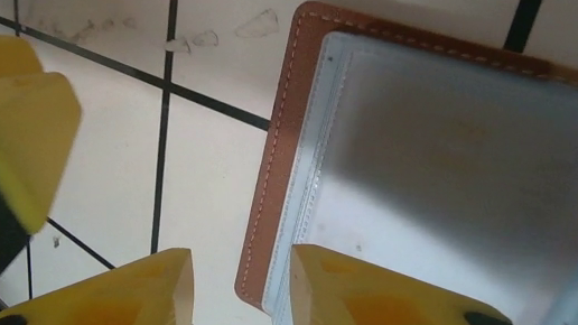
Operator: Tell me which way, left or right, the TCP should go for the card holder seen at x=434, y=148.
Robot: Right.
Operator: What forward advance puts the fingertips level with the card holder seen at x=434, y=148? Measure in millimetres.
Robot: 17 mm.
